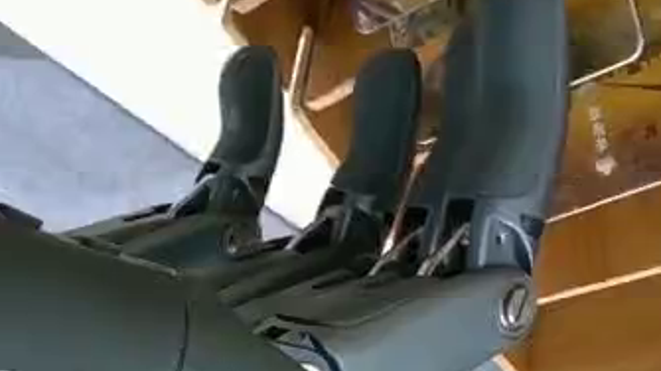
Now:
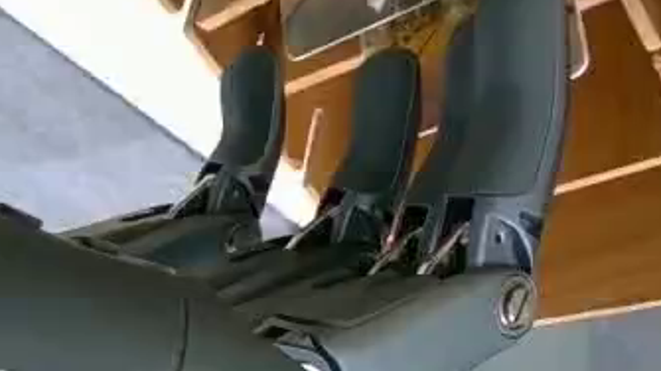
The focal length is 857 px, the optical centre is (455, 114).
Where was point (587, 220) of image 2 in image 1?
out of view
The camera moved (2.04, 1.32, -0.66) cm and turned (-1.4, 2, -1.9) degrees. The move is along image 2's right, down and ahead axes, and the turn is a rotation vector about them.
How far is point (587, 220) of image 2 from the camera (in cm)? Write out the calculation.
In image 1: out of view, so can't triangulate
Estimated depth ≈ 23.7 cm
